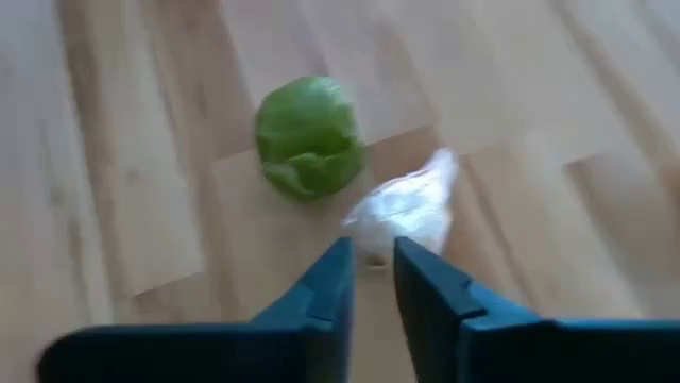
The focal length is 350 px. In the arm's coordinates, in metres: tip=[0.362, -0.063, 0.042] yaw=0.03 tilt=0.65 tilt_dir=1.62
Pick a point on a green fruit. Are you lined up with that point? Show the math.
Green fruit: pixel (309, 136)
Going straight down, the gripper lands at: (373, 262)
Offset right in the image: about -0.025 m
Offset up in the image: about 0.044 m
Image right, in the arm's axes = (cos(yaw), sin(yaw)) = (cos(0.03), sin(0.03)) = (1.000, 0.030)
Image up, in the arm's axes = (-sin(yaw), cos(yaw)) = (-0.030, 1.000)
Move = offset right * image right + offset up * image up = -0.025 * (1.000, 0.030) + 0.044 * (-0.030, 1.000) = (-0.026, 0.043) m
Target = tip + move = (0.362, -0.063) + (-0.026, 0.043) = (0.336, -0.020) m
Length of the move = sqrt((-0.026)^2 + 0.043^2) = 0.050 m
Lined up (within 0.02 m)? 0.050 >= 0.02, so no
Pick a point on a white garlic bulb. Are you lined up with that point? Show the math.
White garlic bulb: pixel (402, 211)
Going straight down, the gripper lands at: (373, 262)
Offset right in the image: about 0.011 m
Offset up in the image: about 0.018 m
Image right, in the arm's axes = (cos(yaw), sin(yaw)) = (cos(0.03), sin(0.03)) = (1.000, 0.030)
Image up, in the arm's axes = (-sin(yaw), cos(yaw)) = (-0.030, 1.000)
Move = offset right * image right + offset up * image up = 0.011 * (1.000, 0.030) + 0.018 * (-0.030, 1.000) = (0.010, 0.018) m
Target = tip + move = (0.362, -0.063) + (0.010, 0.018) = (0.372, -0.045) m
Length of the move = sqrt(0.010^2 + 0.018^2) = 0.021 m
Lined up (within 0.02 m)? 0.021 >= 0.02, so no
